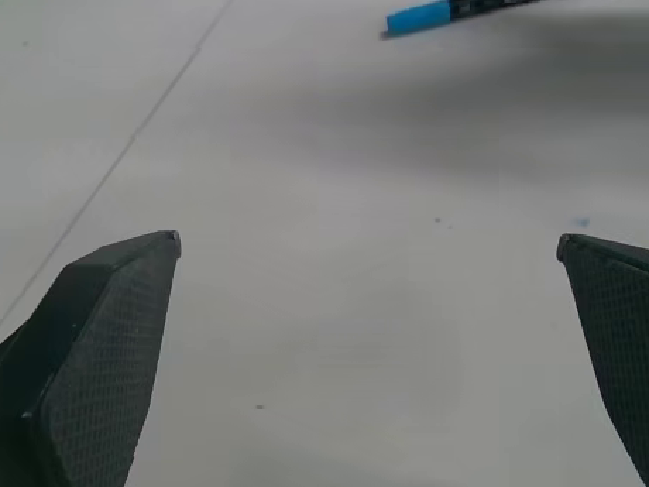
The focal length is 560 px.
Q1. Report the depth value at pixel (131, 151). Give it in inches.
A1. 10.6 in

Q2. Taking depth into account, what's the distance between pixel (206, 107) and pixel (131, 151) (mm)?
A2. 43 mm

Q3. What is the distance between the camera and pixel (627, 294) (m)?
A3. 0.082 m

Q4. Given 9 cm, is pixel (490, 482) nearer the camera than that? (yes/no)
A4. No

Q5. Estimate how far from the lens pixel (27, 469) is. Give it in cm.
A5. 5.8 cm

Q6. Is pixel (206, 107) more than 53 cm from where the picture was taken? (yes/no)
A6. No

